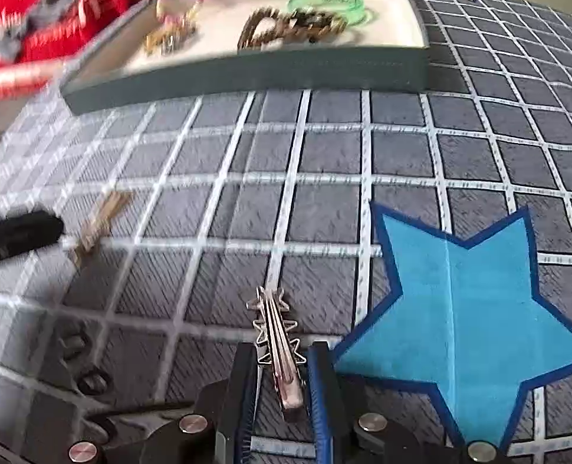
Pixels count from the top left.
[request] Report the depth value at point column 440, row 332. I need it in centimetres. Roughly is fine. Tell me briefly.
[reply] Relative to the camera, point column 440, row 332 sits at a depth of 13 centimetres.
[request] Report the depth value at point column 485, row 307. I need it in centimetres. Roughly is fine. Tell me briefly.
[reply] Relative to the camera, point column 485, row 307 sits at a depth of 14 centimetres.
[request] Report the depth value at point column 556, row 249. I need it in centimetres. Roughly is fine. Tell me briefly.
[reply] Relative to the camera, point column 556, row 249 sits at a depth of 14 centimetres.
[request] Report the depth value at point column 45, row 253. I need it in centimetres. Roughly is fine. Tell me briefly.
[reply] Relative to the camera, point column 45, row 253 sits at a depth of 19 centimetres.
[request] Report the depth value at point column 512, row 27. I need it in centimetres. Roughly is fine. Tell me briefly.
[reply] Relative to the camera, point column 512, row 27 sits at a depth of 29 centimetres.
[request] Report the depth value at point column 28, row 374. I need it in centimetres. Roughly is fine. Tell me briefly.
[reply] Relative to the camera, point column 28, row 374 sits at a depth of 14 centimetres.
